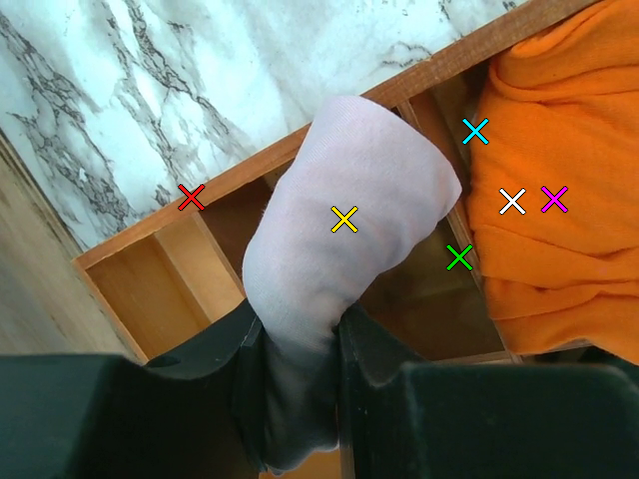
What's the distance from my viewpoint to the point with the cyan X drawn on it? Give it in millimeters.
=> 116 millimetres.
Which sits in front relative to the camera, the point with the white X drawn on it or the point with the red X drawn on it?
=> The point with the white X drawn on it.
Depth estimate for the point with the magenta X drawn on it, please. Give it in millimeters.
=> 99 millimetres.
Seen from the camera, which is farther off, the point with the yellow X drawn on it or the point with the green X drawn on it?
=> The point with the green X drawn on it.
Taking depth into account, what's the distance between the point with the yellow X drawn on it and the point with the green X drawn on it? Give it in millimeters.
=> 87 millimetres.
